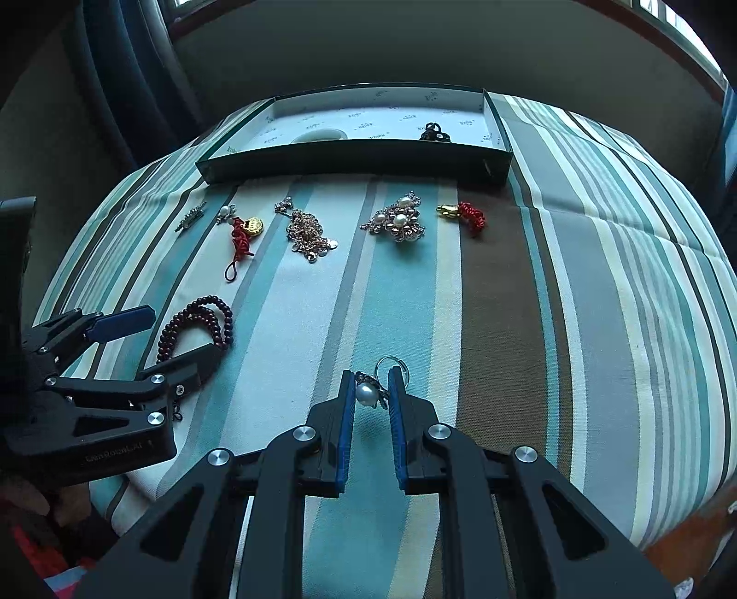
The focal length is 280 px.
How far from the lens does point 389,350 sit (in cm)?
15.3

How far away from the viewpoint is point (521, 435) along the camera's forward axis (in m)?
0.119

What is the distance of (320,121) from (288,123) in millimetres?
60

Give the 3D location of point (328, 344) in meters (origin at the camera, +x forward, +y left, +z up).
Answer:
(0.159, 0.024, -0.020)

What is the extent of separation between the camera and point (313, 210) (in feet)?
0.731

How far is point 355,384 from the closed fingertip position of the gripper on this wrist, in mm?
18

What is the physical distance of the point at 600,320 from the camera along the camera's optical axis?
0.141 meters

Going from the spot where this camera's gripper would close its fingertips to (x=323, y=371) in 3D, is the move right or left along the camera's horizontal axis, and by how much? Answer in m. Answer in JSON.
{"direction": "left", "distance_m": 0.027}

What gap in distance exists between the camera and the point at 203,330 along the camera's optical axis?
0.571ft

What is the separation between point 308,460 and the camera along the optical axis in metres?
0.069

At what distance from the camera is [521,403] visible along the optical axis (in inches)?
5.00

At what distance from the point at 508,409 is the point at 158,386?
169 mm

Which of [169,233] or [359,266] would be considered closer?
[359,266]

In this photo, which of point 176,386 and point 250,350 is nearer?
point 176,386

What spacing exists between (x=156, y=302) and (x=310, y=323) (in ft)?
0.511

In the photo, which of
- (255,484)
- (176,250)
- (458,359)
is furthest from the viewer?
(176,250)

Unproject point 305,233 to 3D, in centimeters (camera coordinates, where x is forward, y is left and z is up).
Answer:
(20.2, 4.9, 5.7)

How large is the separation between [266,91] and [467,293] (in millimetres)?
964

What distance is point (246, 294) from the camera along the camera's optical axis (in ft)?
0.610

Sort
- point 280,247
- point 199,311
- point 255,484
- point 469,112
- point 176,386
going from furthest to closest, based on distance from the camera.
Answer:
point 469,112 > point 280,247 > point 199,311 > point 176,386 > point 255,484

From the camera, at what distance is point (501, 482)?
0.061m

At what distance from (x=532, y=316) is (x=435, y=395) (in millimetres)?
78

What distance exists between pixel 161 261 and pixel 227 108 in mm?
899

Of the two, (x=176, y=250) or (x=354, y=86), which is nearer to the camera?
(x=176, y=250)

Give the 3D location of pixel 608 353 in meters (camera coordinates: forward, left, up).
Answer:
(0.129, -0.151, -0.028)

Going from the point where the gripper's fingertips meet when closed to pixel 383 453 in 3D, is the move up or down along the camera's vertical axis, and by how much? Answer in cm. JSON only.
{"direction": "down", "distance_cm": 3.4}

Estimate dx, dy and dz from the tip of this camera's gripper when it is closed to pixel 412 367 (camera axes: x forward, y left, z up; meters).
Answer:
(0.017, -0.021, 0.006)
